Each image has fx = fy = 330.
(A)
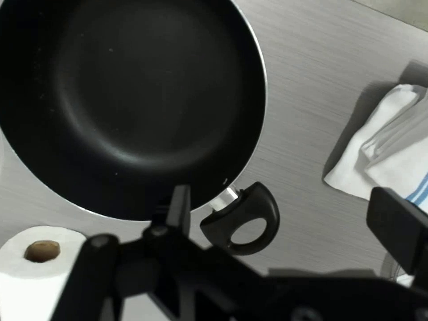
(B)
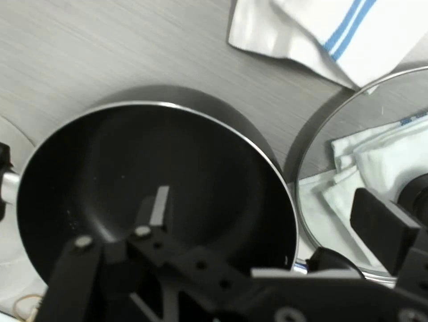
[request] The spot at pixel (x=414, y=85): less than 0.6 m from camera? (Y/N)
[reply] Y
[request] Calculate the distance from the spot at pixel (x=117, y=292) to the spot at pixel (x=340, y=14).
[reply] 0.262 m
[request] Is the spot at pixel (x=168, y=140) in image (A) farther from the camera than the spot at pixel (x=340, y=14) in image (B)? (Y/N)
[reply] Y
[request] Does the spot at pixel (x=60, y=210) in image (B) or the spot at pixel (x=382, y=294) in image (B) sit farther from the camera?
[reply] The spot at pixel (x=60, y=210) in image (B)
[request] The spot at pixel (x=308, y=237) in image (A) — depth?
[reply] 0.453 m
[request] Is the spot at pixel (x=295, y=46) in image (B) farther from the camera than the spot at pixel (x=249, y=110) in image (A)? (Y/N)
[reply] N
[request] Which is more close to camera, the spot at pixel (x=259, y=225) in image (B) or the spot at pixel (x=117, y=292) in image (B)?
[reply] The spot at pixel (x=117, y=292) in image (B)
